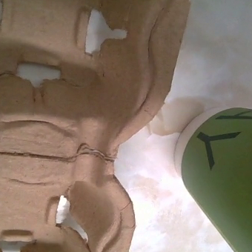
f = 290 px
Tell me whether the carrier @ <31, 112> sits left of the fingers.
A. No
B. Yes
B
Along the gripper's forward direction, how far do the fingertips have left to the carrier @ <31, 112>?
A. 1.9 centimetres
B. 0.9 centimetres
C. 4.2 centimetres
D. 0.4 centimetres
C
